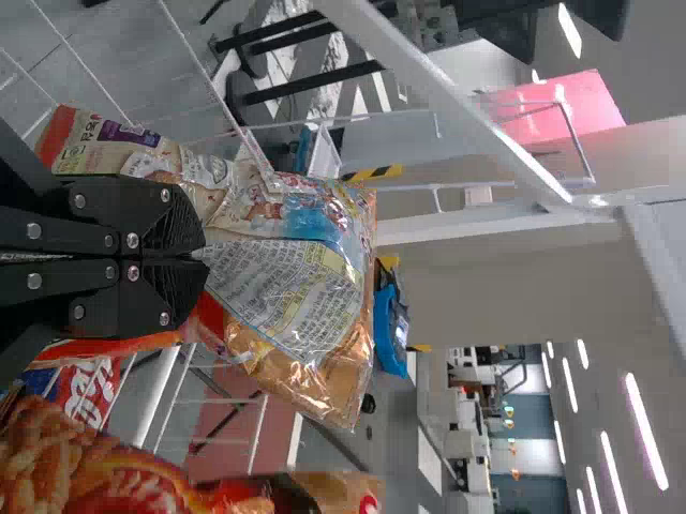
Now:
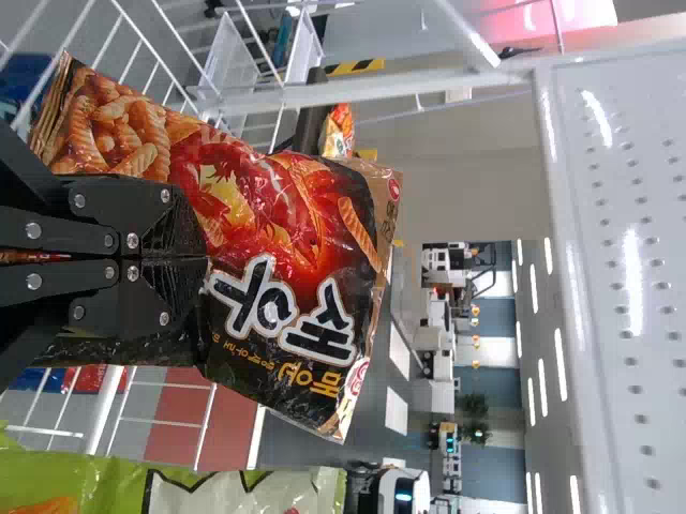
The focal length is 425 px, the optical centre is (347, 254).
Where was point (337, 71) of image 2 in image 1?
[355, 178]
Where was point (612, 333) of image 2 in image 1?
out of view
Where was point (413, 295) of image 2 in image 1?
[440, 397]
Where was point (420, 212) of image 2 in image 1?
[447, 315]
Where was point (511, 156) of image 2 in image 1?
[540, 257]
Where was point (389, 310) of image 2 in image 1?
[416, 414]
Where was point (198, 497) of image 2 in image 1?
out of view
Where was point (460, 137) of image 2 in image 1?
[484, 239]
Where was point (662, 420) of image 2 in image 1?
out of view
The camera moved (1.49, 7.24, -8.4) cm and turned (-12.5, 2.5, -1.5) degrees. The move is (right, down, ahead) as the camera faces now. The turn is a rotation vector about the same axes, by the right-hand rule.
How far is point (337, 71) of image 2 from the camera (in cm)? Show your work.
Same point in image 1: (355, 178)
Lens distortion: small
Corrected for the turn = (355, 178) rotated by (12.5, -2.5, 1.5) degrees = (340, 77)
Shift in y = 77 - 71 = 6 px, too small to triangulate
Depth ≈ 220.5 cm
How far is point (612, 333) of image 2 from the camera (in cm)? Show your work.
Same point in image 1: out of view, so can't triangulate
Depth ≈ 25.7 cm
